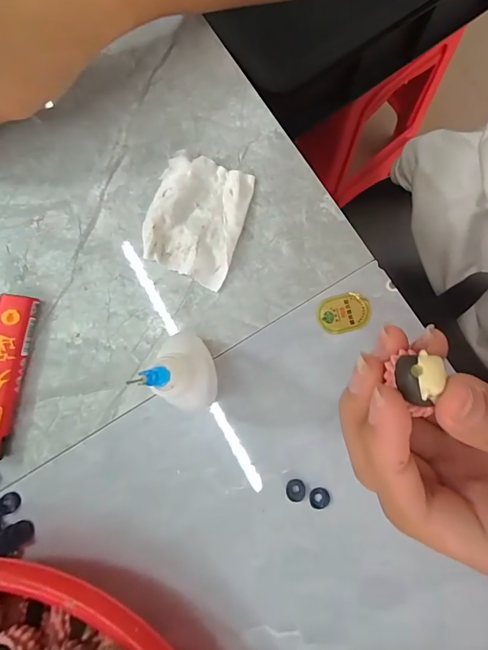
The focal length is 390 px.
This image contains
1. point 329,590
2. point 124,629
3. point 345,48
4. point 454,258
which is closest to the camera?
point 124,629

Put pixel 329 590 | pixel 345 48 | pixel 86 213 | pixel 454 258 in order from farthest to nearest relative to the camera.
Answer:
pixel 345 48, pixel 454 258, pixel 86 213, pixel 329 590

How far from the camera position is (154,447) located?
0.196 m

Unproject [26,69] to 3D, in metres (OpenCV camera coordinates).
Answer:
(-0.100, -0.119, 0.169)

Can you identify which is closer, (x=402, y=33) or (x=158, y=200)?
(x=158, y=200)

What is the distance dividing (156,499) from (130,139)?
19.0 centimetres

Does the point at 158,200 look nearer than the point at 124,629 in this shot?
No

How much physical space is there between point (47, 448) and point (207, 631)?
0.362ft

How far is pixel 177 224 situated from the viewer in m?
0.204

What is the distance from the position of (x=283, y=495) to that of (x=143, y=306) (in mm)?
115

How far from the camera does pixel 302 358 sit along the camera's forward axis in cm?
19.7

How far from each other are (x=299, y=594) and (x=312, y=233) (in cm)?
16.9

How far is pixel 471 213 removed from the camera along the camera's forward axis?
0.985 feet

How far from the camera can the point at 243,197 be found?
0.201m

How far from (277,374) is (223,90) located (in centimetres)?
16.6

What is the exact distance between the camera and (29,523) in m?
0.197

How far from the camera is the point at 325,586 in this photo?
18.8cm

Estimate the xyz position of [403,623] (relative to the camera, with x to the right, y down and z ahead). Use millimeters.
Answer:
(70, 128, 184)

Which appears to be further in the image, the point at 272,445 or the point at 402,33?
the point at 402,33

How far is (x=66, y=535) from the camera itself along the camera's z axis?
0.648 feet

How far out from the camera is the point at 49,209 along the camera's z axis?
0.212 m

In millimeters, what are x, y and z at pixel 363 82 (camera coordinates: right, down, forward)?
(145, -296, 434)

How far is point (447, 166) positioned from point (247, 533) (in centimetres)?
33.4
